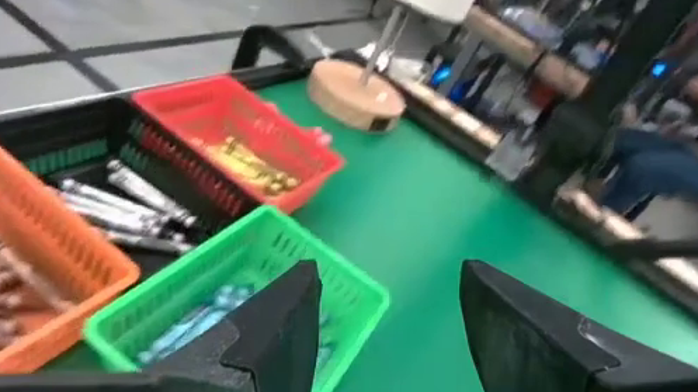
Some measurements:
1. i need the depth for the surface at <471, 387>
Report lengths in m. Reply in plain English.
I'd estimate 0.357 m.
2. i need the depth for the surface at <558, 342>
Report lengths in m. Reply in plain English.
I'd estimate 0.066 m.
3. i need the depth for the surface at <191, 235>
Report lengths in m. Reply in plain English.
I'd estimate 0.348 m.
